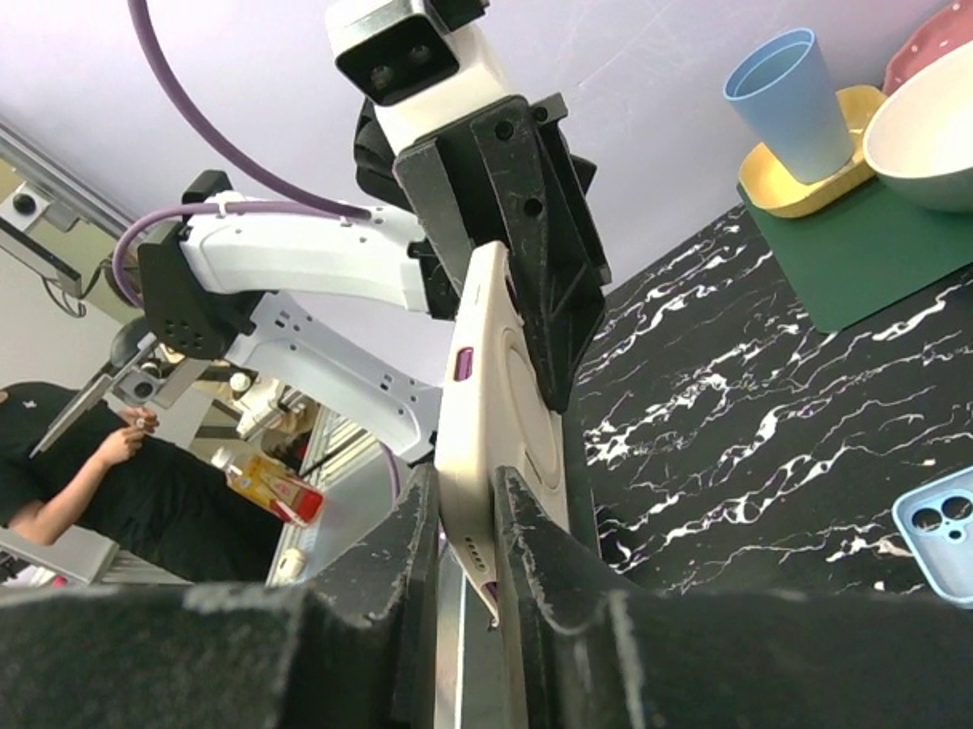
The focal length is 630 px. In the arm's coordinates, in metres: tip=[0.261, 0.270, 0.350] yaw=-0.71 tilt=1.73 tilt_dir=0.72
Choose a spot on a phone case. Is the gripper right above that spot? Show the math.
Phone case: at (938, 518)
Going straight down, the gripper lands at: (469, 472)
Error right in the image ≈ 0.091 m
Error up in the image ≈ 0.148 m (measured in the arm's xy plane; from this camera angle, the point appears below the landing spot)
Image right, in the arm's axes = (cos(yaw), sin(yaw)) = (cos(-0.71), sin(-0.71)) = (0.758, -0.652)
Image up, in the arm's axes = (-sin(yaw), cos(yaw)) = (0.652, 0.758)
Move = error right × image right + error up × image up = 0.091 × (0.758, -0.652) + 0.148 × (0.652, 0.758) = (0.165, 0.053) m
New position = tip + move = (0.261, 0.270) + (0.165, 0.053) = (0.426, 0.323) m
Distance to move = √(0.165² + 0.053²) = 0.173 m
Lined up (within 0.02 m)? 0.173 ≥ 0.02, so no
